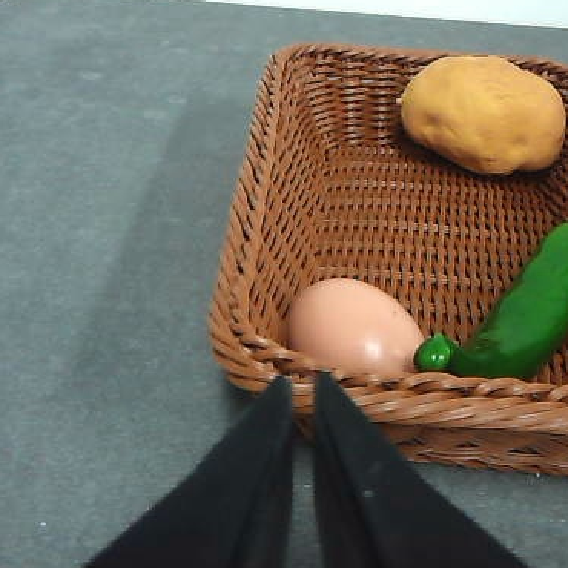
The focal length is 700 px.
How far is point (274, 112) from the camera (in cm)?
35.2
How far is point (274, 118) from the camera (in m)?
0.347
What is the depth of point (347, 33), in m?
0.675
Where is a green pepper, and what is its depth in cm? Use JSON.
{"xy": [536, 301], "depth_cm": 28.1}
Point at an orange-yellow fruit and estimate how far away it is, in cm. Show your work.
Position in the image: (484, 114)
Opposite edges: (413, 77), (561, 152)
Apparent size = √((561 - 413)² + (152 - 77)²) = 166 px
Real size ≈ 9.3 cm
Depth = focal length × real size / apparent size = 700 × 9.3 / 166 = 39.2 cm
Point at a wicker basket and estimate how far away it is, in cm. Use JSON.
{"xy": [307, 137], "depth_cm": 40.7}
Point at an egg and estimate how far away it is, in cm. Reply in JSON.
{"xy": [352, 326], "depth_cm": 25.1}
